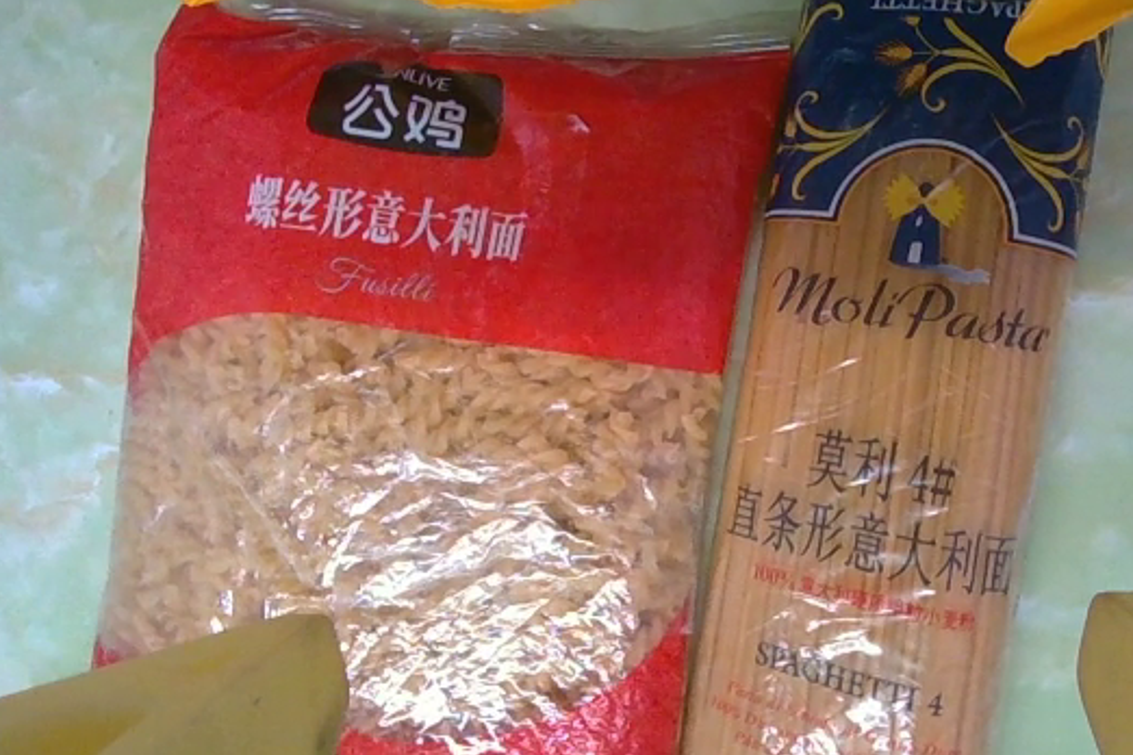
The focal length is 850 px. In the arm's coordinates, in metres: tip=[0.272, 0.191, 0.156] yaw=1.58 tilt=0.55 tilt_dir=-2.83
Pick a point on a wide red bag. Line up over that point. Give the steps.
Wide red bag: pixel (439, 278)
Going straight down, the gripper lands at: (792, 501)
Offset right in the picture ~ -0.086 m
Offset up in the picture ~ 0.058 m
Picture right, in the arm's axes = (cos(yaw), sin(yaw)) = (cos(1.58), sin(1.58)) = (-0.009, 1.000)
Picture up, in the arm's axes = (-sin(yaw), cos(yaw)) = (-1.000, -0.009)
Move = offset right * picture right + offset up * picture up = -0.086 * (-0.009, 1.000) + 0.058 * (-1.000, -0.009) = (-0.057, -0.087) m
Goal = tip + move = (0.272, 0.191) + (-0.057, -0.087) = (0.215, 0.104) m
Length of the move = sqrt((-0.057)**2 + (-0.087)**2) = 0.104 m
Lined up to begin with (within 0.02 m)? 0.104 >= 0.02, so no
